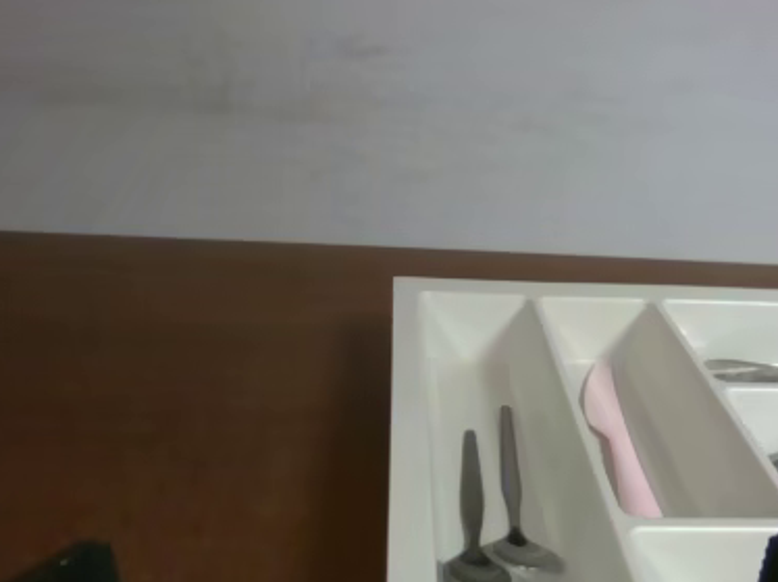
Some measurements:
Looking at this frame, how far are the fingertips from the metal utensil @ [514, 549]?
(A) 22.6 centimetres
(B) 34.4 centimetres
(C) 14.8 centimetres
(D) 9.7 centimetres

A

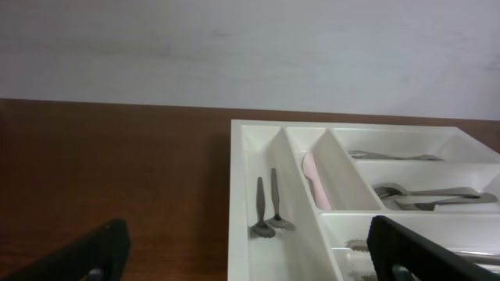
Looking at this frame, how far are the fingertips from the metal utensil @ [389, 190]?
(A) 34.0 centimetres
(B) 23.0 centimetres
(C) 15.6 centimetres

A

